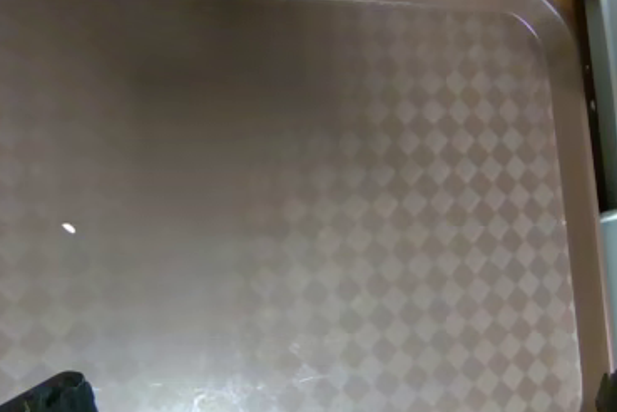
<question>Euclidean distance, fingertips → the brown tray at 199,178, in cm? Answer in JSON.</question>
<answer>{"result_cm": 20.0}</answer>
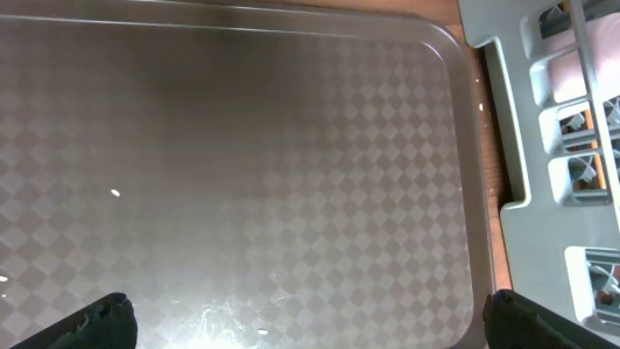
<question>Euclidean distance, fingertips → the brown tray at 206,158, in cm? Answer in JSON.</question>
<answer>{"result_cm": 20.0}</answer>
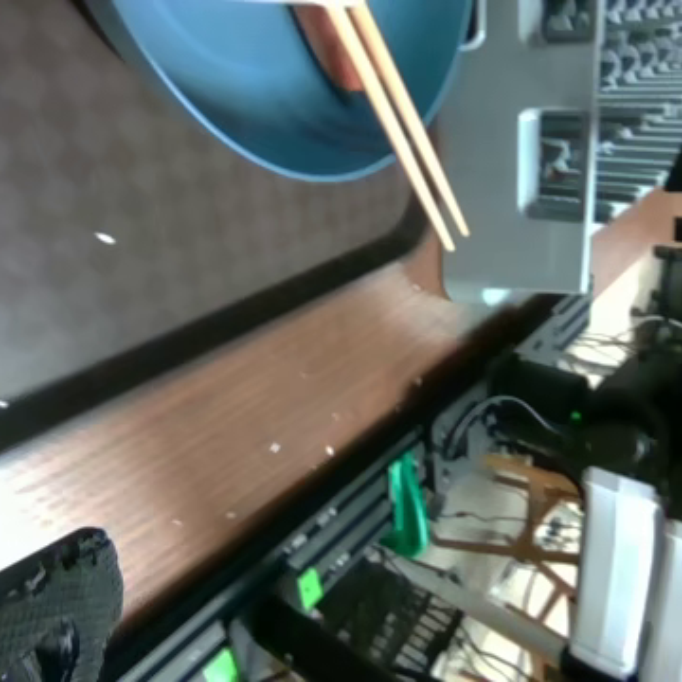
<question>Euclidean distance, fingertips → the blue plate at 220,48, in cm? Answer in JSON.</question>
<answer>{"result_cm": 22.9}</answer>
